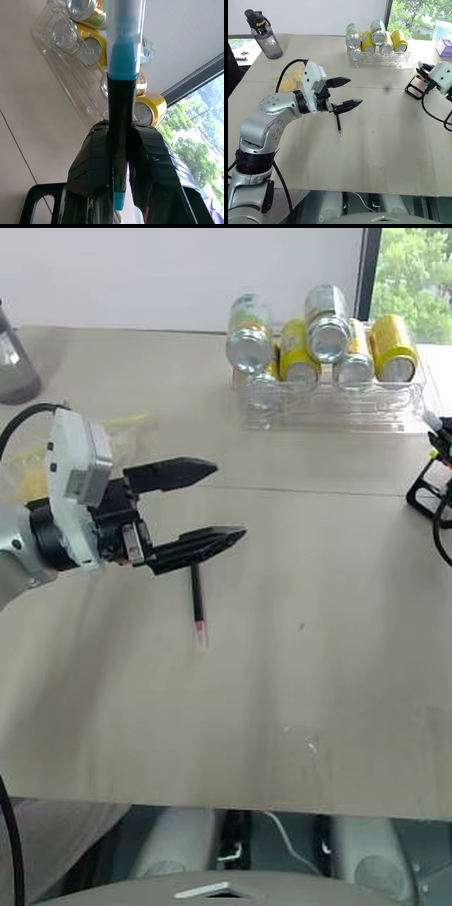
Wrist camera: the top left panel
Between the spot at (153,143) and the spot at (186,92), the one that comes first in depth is the spot at (153,143).
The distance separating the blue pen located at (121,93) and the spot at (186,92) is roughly 67.9 cm.
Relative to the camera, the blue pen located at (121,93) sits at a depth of 7.3 cm.
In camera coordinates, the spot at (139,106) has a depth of 31.7 cm.
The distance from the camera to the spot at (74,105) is 31.7 cm.
